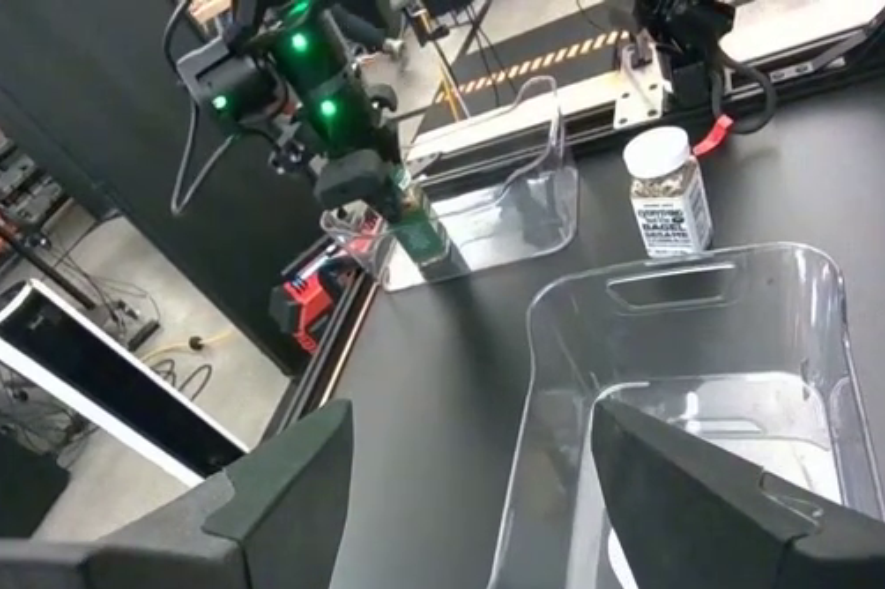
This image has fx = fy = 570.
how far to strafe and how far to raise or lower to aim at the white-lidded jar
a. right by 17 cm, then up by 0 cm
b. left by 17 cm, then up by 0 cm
a

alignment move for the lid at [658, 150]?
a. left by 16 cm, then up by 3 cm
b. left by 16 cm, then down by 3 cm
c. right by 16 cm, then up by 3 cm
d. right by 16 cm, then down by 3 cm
c

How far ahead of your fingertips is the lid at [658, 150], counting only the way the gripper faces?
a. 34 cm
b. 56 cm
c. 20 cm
a

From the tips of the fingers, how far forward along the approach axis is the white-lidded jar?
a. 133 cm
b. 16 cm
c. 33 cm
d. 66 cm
c

